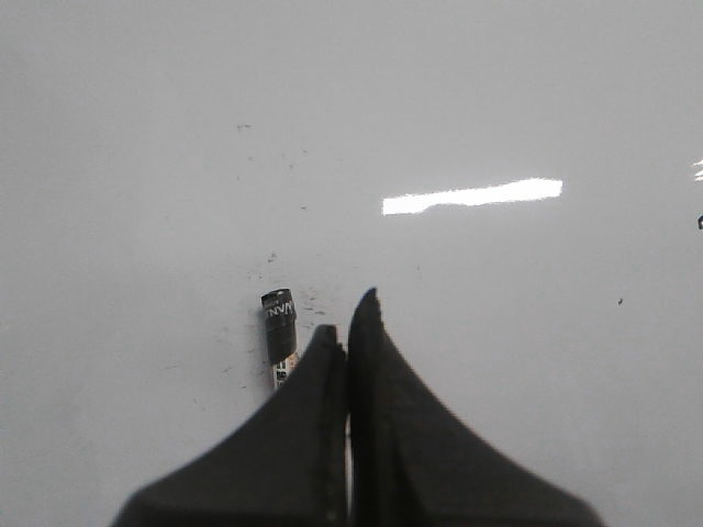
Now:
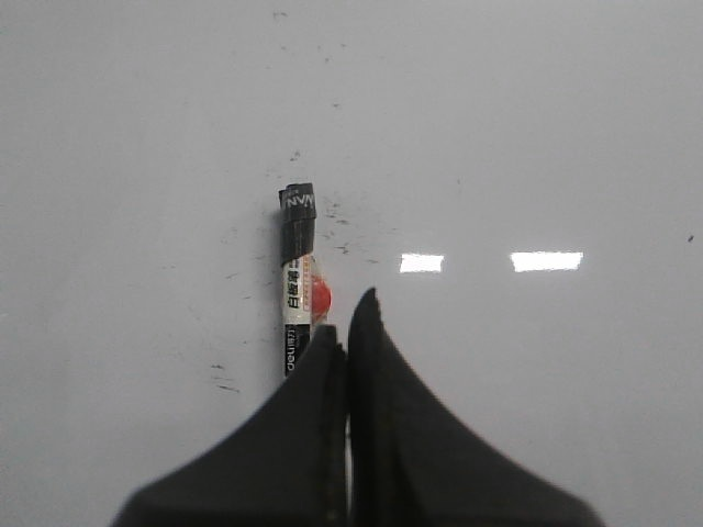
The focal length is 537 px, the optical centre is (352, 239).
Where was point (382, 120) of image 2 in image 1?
[347, 215]
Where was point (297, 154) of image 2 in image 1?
[274, 253]
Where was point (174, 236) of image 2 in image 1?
[174, 338]
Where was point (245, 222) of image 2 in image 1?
[235, 320]
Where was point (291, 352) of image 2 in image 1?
hidden
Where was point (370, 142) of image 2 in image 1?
[338, 236]
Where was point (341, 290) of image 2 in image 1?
hidden
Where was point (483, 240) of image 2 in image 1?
[440, 320]
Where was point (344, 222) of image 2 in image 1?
[321, 313]
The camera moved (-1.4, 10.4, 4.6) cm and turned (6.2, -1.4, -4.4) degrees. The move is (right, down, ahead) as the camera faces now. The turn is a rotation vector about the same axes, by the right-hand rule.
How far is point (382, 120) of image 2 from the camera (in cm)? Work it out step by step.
In image 1: (347, 215)
Lens distortion: small
With the camera's turn undone = (347, 215) rotated by (-6.2, 1.4, 4.4) degrees = (360, 273)
Parallax in y = 273 - 120 = 153 px
Pixels from centre = 273 - 239 = 34 px
Depth = (focal length · move down - pixels from centre · move ahead) / parallax = (537 · 10.4 - 34 · 4.6) / 153 = (5584.8 - 156.4) / 153 = 5428.4 / 153 = 35.5 cm
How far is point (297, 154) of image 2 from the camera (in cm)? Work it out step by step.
In image 1: (274, 253)
Lens distortion: small
With the camera's turn undone = (274, 253) rotated by (-6.2, 1.4, 4.4) degrees = (284, 306)
Parallax in y = 306 - 154 = 152 px
Pixels from centre = 306 - 239 = 67 px
Depth = (focal length · move down - pixels from centre · move ahead) / parallax = (537 · 10.4 - 67 · 4.6) / 152 = (5584.8 - 308.2) / 152 = 5276.6 / 152 = 34.7 cm
